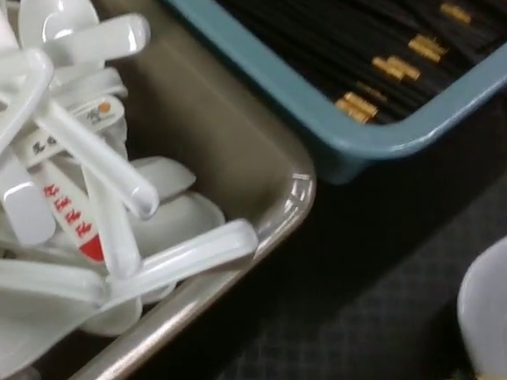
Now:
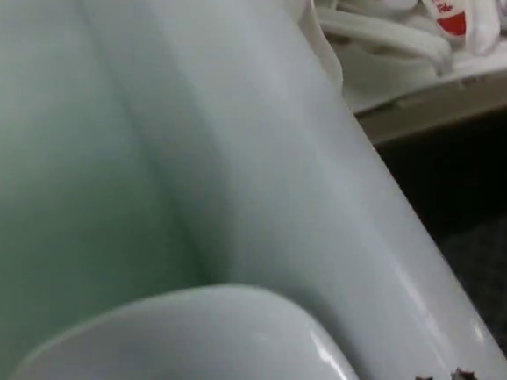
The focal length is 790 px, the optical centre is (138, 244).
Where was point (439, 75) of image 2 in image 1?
[98, 307]
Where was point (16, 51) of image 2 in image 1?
out of view
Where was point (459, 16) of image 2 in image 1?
[96, 240]
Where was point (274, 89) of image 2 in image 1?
out of view
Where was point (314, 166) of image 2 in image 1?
out of view
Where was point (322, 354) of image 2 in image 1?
out of view
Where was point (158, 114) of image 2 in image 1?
out of view
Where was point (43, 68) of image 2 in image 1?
out of view
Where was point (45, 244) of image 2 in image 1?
out of view
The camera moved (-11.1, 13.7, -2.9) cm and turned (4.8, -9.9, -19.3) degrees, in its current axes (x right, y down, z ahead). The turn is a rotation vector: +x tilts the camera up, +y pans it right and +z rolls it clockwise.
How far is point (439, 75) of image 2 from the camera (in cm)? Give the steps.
In image 1: (98, 307)
Lens distortion: small
Corrected for the turn = (98, 307) rotated by (-4.8, 9.9, 19.3) degrees = (203, 379)
Shift in y = 379 - 75 = 304 px
Pixels from centre = 379 - 244 = 135 px
Depth = (focal length · move down - pixels from centre · move ahead) / shift = (790 · 13.7 - 135 · (-2.9)) / 304 = (10823 - (-391.5)) / 304 = 11214.5 / 304 = 36.9 cm
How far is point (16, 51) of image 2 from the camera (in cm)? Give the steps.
In image 1: out of view, so can't triangulate
Depth by eye ≈ 46.6 cm
